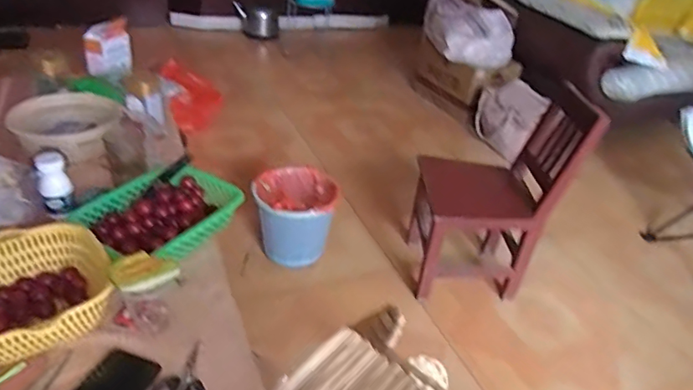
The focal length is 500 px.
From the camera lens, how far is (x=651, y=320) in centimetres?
142.7

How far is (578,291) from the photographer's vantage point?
150.9cm

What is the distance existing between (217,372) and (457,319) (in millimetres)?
803

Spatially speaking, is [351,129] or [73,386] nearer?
[73,386]

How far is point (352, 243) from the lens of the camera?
61.55 inches

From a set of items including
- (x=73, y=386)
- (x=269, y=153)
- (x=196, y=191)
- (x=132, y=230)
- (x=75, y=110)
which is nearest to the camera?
(x=73, y=386)

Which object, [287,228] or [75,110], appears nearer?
[75,110]

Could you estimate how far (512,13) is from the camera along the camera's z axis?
2.286 meters

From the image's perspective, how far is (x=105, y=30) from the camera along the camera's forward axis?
122.2 centimetres

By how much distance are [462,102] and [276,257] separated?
1.344 m

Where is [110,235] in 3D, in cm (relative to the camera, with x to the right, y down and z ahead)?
(-36.3, 6.3, 77.7)

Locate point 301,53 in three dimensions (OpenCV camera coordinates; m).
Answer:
(-0.243, -0.770, 2.736)

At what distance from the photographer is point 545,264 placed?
5.141ft

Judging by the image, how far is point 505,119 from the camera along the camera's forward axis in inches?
82.70

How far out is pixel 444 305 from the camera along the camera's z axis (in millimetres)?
1342

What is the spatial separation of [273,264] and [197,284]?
26.10 inches

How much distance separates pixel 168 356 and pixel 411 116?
6.198 feet

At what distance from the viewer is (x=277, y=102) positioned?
2.401 metres

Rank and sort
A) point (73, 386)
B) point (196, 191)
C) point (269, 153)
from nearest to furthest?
point (73, 386) < point (196, 191) < point (269, 153)

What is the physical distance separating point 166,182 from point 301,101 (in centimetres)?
158.4

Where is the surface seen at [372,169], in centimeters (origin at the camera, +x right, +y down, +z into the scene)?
(9.5, -9.5, 187.8)

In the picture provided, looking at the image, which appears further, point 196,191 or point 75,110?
point 75,110

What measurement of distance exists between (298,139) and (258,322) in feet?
3.185
